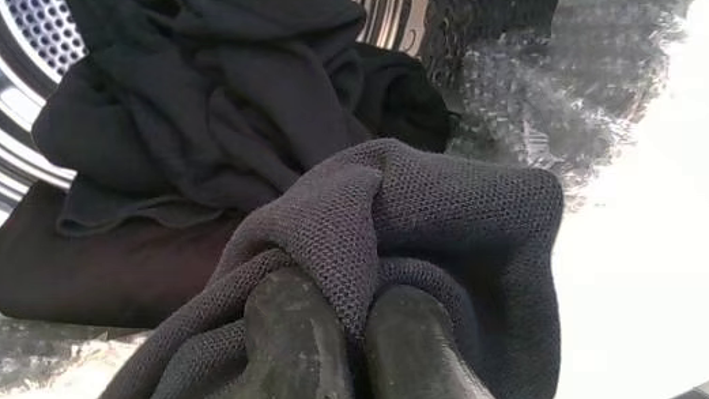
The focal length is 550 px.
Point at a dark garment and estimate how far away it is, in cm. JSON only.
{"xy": [218, 83], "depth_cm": 24.9}
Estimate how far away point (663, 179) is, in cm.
21.5
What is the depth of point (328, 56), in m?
0.242
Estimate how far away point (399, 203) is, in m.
0.091
